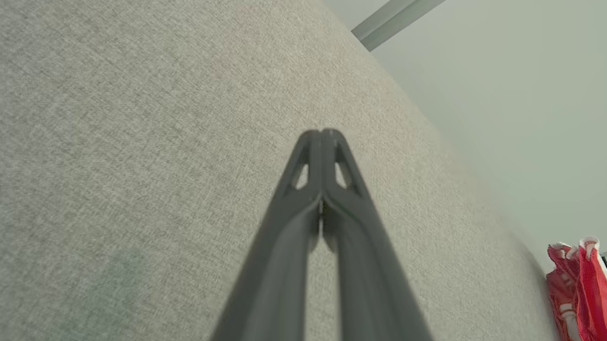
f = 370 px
### Depth reading at the spot at pixel (579, 65) (m)?
It's 0.709 metres away.

### quick q: the spot at pixel (268, 107) farther from cam than the spot at pixel (68, 153)? Answer yes or no.
yes

### Give me the direct distance from the spot at pixel (112, 311) to the spot at pixel (68, 153). Use m.
About 0.058 metres.

### For this image, determine the depth of the spot at pixel (112, 311). Use m.
Approximately 0.133 metres.

### The spot at pixel (422, 36) is how far from the camera (m)?
0.725 metres or so.

### How far is the spot at pixel (522, 48) from me, looking through this camera (m)?
Around 0.707 metres.

### the depth at the spot at pixel (341, 89) (m)?
Close to 0.306 metres.

### How far is the spot at pixel (522, 48) away from the spot at pixel (268, 107) (m)?
The distance is about 0.696 metres.

